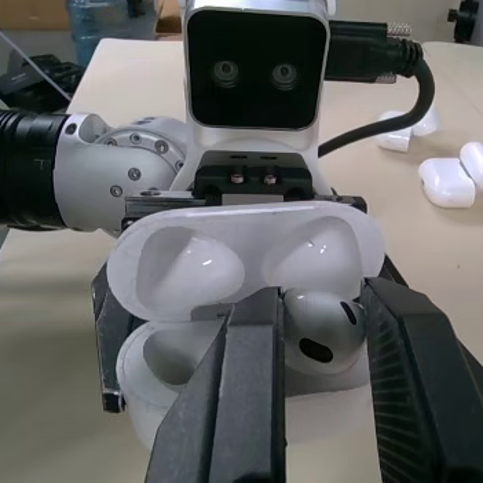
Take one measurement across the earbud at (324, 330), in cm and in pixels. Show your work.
True span ≈ 1.6 cm
Edges: (324, 292), (324, 374)
Span in the image = 374 - 292 = 82 px
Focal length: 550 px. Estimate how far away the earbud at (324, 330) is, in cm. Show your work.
Depth = focal length × true span / span in the image = 550 × 1.6 / 82 = 10.7 cm
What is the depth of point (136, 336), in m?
0.106
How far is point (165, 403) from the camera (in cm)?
10.0
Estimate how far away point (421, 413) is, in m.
0.065
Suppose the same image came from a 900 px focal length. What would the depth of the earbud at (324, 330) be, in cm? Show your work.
Depth = focal length × true span / span in the image = 900 × 1.6 / 82 = 17.6 cm
